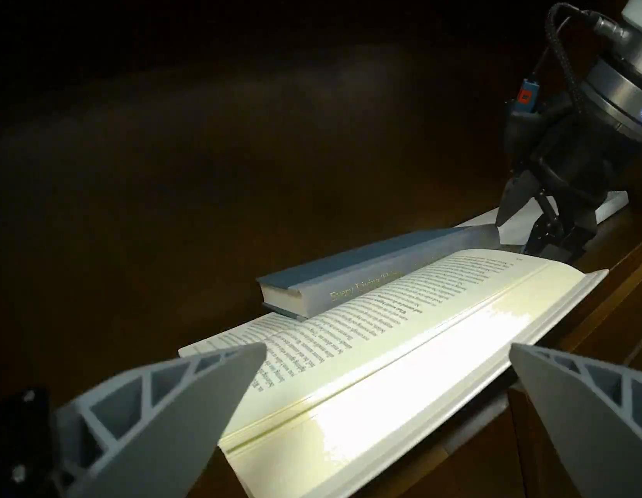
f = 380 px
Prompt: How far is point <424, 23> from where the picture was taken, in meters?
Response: about 0.541 meters

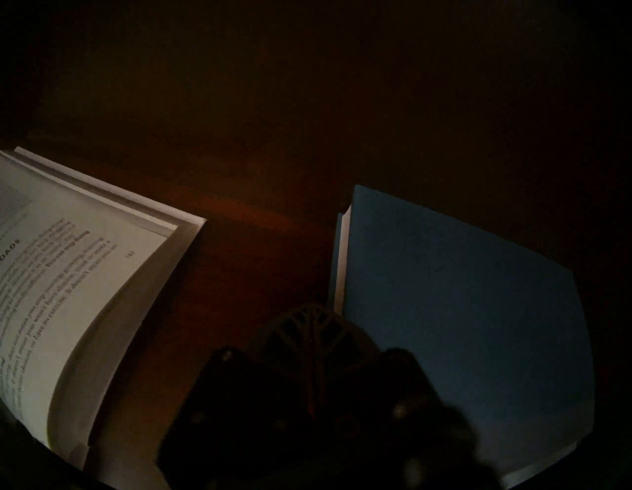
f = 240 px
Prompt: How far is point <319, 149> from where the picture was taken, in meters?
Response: about 0.142 meters

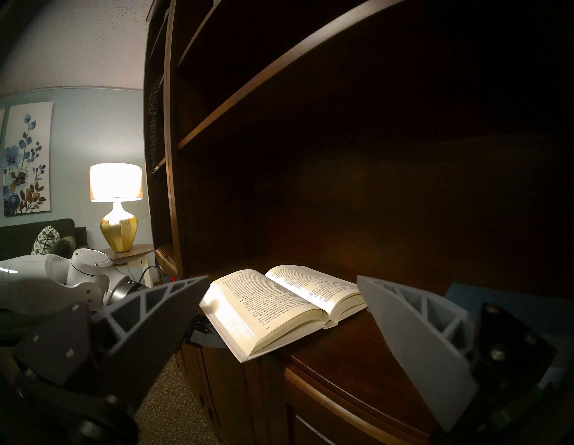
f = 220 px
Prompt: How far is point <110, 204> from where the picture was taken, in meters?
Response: about 2.370 meters

